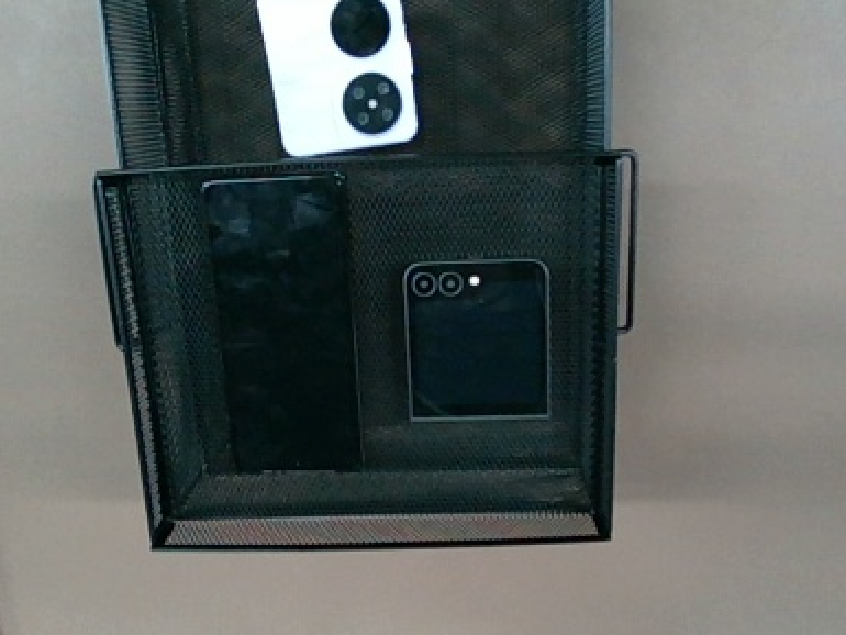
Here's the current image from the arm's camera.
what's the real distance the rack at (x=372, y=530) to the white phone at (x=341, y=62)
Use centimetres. 26.0 centimetres
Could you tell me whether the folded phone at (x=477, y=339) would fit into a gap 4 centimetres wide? no
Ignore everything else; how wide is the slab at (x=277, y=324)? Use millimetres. 71 millimetres
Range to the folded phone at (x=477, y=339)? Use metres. 0.429 metres
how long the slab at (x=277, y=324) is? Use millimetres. 160 millimetres
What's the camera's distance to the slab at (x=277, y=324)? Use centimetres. 44.0 centimetres
